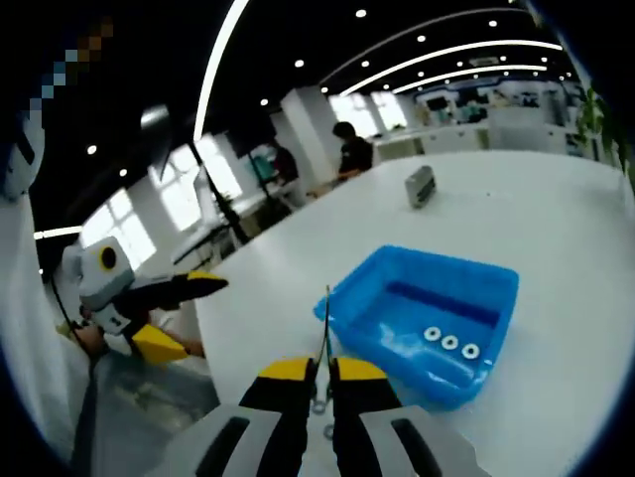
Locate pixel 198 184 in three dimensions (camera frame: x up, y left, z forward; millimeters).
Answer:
(309, 539, 784)

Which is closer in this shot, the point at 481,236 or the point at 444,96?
the point at 481,236

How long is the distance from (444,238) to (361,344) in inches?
9.16

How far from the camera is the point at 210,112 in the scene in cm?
272.2

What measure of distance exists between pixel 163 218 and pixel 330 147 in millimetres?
3325

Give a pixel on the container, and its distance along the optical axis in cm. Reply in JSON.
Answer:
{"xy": [428, 298], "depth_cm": 21.1}

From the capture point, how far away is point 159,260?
307.3 cm

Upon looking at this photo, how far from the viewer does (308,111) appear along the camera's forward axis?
3068 millimetres

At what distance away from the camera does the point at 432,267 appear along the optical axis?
0.646ft

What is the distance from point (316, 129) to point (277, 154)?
149.7 centimetres

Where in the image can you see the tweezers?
[326,326]

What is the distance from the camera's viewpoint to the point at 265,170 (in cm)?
170.5

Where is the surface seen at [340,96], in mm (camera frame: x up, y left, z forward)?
(3881, -502, 4119)

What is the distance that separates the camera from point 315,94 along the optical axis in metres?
3.060

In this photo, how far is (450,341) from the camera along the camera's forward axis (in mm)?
154

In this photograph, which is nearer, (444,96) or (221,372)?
(221,372)

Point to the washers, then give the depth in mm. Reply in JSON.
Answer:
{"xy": [450, 342], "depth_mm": 154}

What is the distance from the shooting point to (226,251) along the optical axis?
2.165m

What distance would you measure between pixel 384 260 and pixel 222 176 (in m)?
4.082

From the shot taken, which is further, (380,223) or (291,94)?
(291,94)
